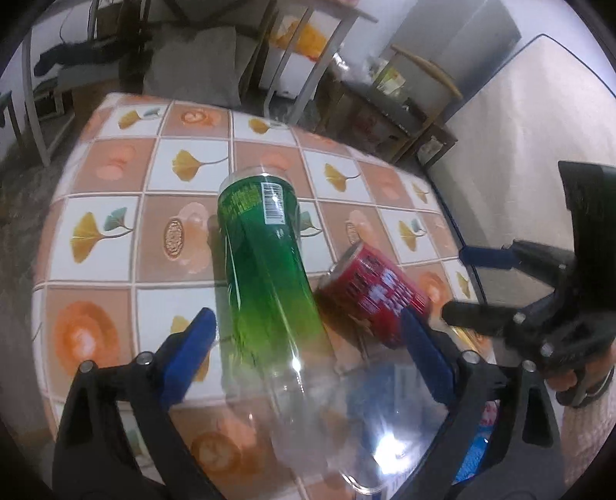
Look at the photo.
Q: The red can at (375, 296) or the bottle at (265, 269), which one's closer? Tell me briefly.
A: The bottle, by the look of it.
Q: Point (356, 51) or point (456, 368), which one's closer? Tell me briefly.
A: Point (456, 368), by the look of it.
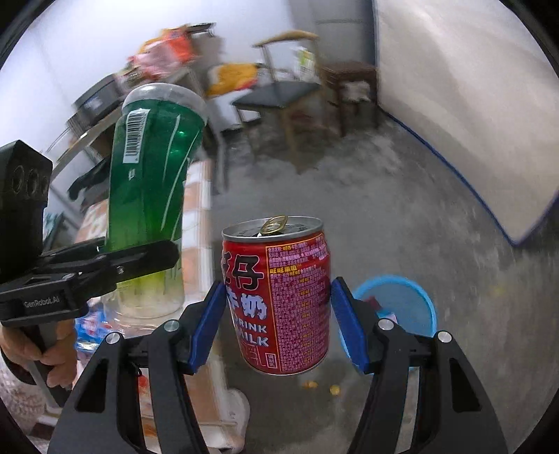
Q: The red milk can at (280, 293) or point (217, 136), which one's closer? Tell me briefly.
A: The red milk can at (280, 293), by the look of it.
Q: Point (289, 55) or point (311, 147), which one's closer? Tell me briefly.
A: Point (311, 147), by the look of it.
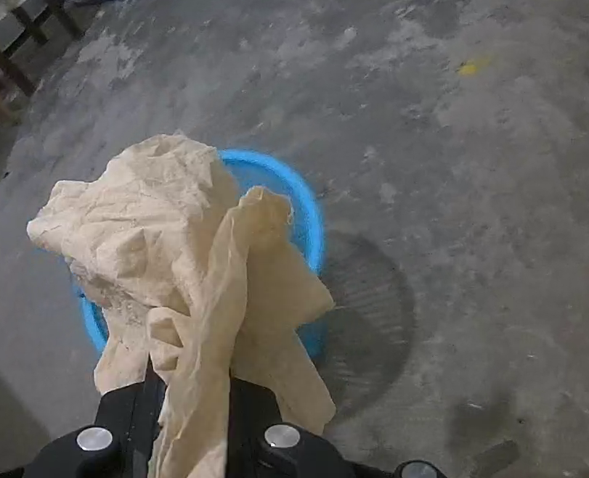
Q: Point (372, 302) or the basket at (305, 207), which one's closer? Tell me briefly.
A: The basket at (305, 207), by the look of it.
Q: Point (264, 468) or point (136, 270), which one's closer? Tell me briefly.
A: Point (264, 468), by the look of it.
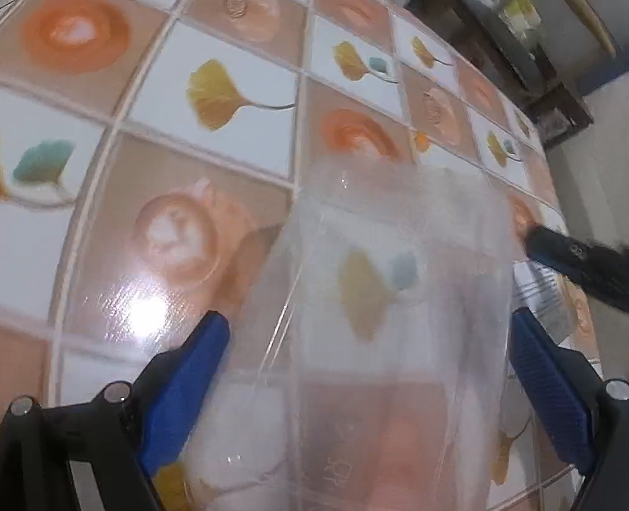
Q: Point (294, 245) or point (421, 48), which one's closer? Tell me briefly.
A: Point (294, 245), by the look of it.
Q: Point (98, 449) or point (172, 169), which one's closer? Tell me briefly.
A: Point (98, 449), by the look of it.
